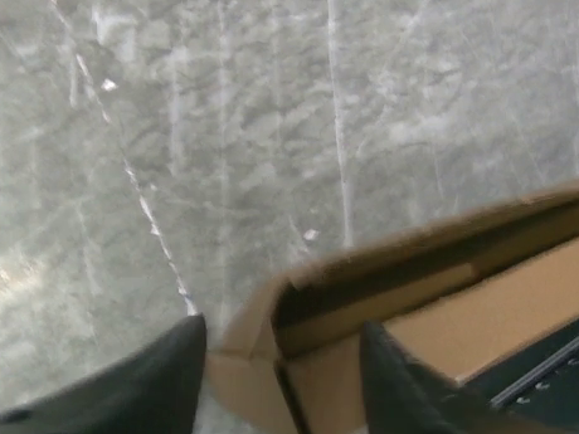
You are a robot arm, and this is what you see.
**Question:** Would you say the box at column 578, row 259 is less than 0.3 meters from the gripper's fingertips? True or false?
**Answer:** True.

